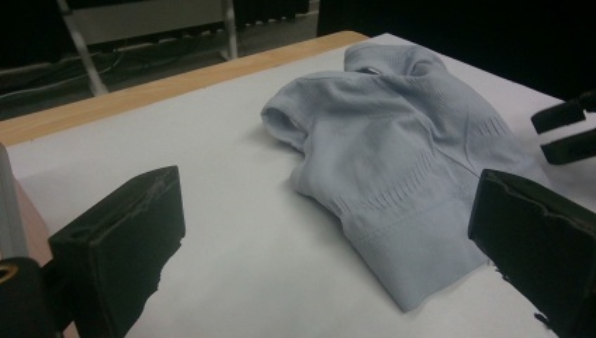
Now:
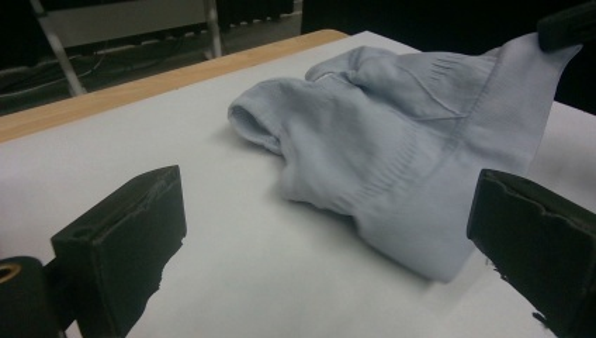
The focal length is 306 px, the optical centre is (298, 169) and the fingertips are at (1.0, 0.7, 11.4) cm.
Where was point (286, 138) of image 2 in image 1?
[312, 137]
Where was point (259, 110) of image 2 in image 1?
[293, 108]
